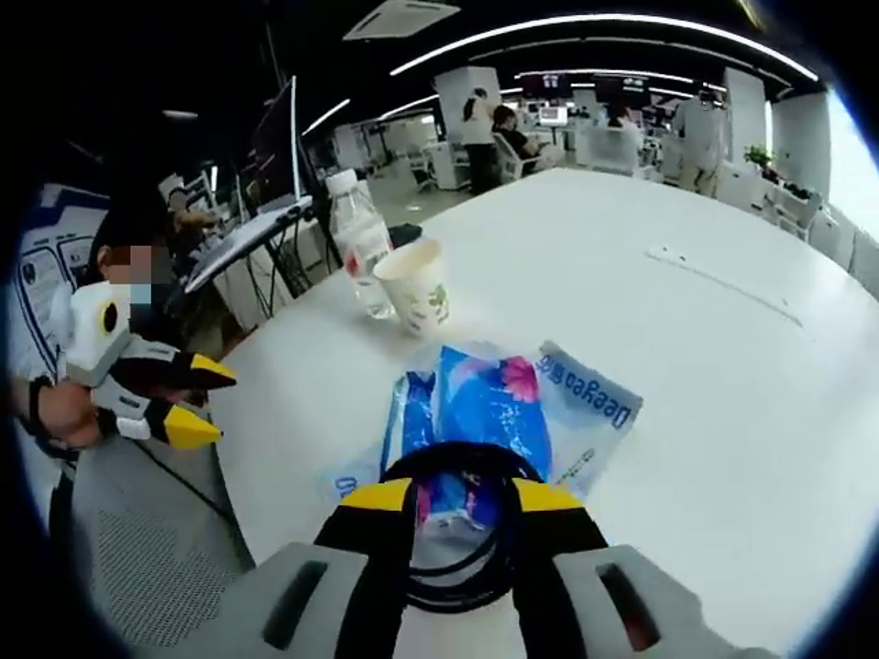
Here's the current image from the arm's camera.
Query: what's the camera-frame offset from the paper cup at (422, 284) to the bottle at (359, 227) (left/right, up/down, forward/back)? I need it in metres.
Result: 0.068 metres to the left, 0.066 metres up, 0.013 metres forward
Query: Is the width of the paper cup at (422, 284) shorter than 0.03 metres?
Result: no
